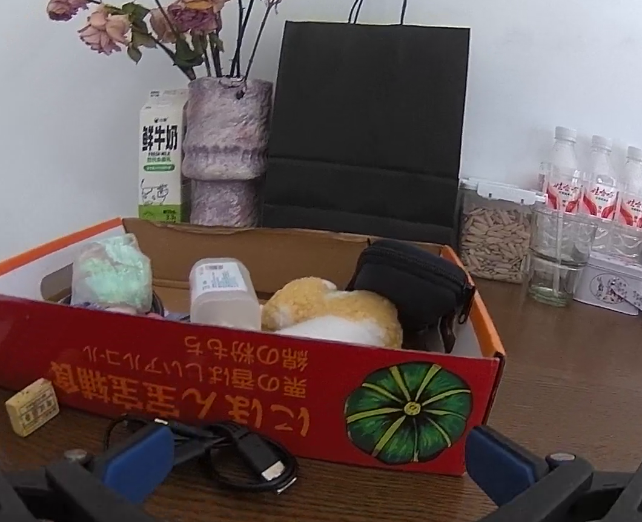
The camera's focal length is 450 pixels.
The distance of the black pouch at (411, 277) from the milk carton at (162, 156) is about 0.52 m.
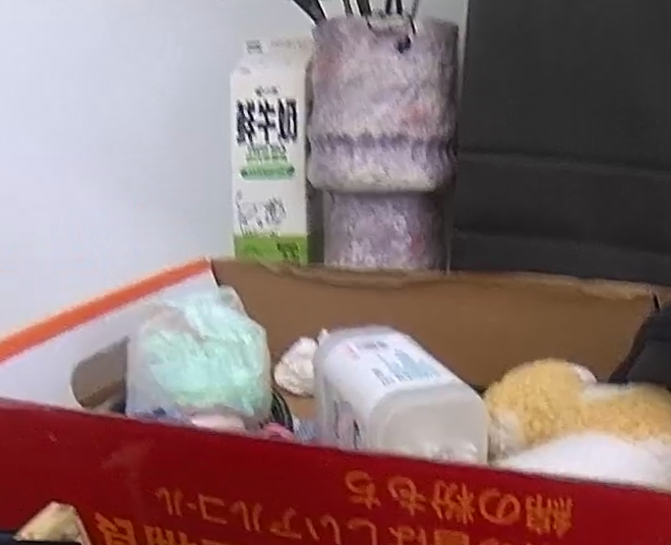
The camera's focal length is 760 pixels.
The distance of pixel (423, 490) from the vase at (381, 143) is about 0.46 m.
